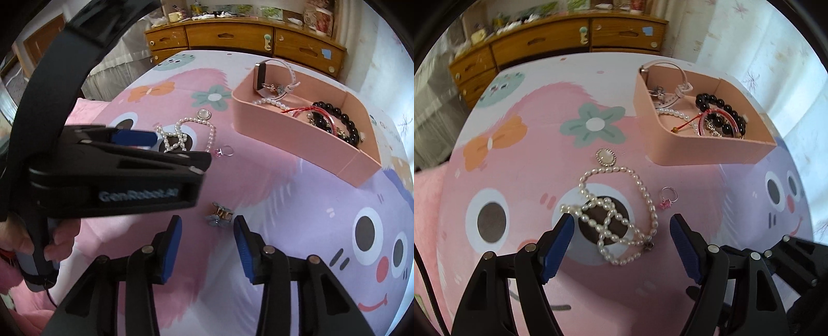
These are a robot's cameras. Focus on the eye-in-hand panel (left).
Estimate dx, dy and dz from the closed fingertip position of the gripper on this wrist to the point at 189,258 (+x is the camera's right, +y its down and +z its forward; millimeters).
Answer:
(-16, 31, -9)

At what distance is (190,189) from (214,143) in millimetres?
103

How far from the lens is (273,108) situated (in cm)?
18.8

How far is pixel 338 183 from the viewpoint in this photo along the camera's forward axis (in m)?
0.130

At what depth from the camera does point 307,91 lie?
181mm

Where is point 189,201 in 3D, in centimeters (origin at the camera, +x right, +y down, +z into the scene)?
(-1.0, 1.3, 8.3)

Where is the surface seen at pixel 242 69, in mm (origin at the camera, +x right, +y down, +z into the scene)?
(70, -215, 257)

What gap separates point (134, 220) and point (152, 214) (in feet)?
0.071

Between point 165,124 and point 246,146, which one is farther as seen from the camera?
point 165,124

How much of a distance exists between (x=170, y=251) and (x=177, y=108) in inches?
7.70

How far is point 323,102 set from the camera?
0.555 ft

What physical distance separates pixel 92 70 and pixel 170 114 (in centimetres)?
165.7

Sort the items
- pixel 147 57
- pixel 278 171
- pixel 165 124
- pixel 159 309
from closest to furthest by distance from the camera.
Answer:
pixel 159 309 < pixel 278 171 < pixel 165 124 < pixel 147 57

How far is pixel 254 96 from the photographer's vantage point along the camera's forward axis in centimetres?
19.9

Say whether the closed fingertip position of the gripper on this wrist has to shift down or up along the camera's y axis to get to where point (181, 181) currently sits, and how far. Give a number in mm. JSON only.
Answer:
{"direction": "up", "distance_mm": 35}

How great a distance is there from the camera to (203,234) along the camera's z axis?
0.129 meters

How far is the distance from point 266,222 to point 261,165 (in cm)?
5.7

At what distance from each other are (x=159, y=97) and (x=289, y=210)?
25.6 centimetres

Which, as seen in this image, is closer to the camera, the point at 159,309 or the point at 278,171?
the point at 159,309

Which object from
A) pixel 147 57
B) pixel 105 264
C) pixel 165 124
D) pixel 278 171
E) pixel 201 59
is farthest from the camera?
pixel 147 57

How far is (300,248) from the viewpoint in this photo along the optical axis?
110 mm

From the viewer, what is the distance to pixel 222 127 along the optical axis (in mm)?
183

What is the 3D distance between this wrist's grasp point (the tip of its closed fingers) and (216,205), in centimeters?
1.6

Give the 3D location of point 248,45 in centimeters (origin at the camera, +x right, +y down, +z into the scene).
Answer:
(19.9, -65.4, 56.0)

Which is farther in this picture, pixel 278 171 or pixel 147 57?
pixel 147 57

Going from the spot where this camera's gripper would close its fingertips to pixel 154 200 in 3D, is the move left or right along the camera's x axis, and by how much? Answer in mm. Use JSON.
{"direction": "left", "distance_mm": 26}

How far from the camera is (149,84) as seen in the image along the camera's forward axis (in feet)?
0.907
